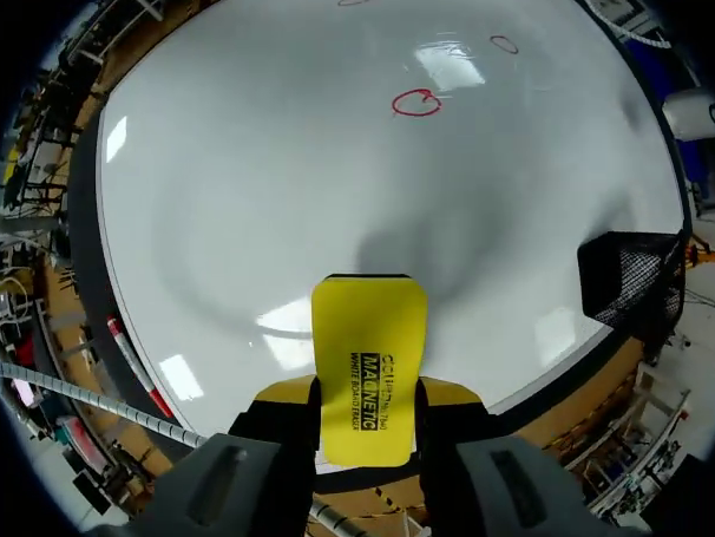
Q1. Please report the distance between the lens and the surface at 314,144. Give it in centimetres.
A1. 16.0 cm.

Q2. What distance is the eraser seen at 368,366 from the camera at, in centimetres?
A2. 9.4 cm.

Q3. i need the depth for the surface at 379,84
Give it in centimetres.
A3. 15.3 cm.

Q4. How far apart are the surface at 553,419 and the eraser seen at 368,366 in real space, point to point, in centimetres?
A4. 28.1 cm.

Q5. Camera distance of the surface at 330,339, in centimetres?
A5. 9.5 cm.

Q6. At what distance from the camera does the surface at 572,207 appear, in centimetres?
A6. 15.3 cm.

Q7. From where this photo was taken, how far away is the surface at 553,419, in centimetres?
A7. 18.3 cm.

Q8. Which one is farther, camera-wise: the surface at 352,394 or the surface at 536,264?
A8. The surface at 536,264.

